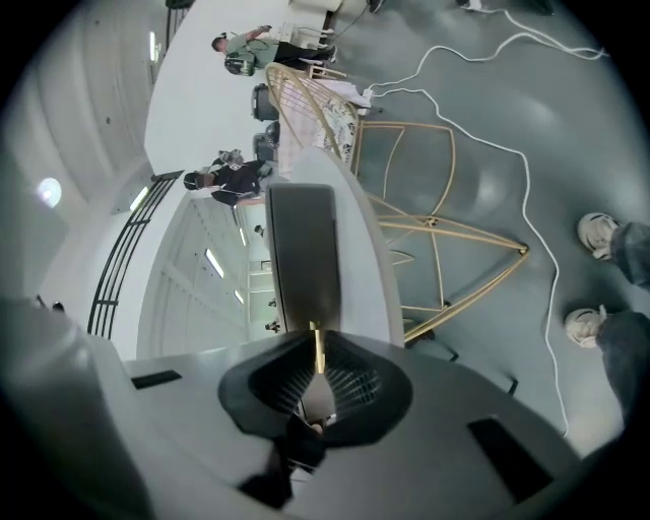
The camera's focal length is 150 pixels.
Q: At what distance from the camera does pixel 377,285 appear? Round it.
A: Around 8 cm.
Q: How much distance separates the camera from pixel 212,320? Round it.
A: Around 323 cm.
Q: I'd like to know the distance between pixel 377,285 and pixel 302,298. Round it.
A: Around 6 cm.
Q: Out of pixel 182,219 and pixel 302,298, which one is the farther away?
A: Pixel 182,219.
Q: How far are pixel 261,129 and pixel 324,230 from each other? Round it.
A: Around 351 cm.
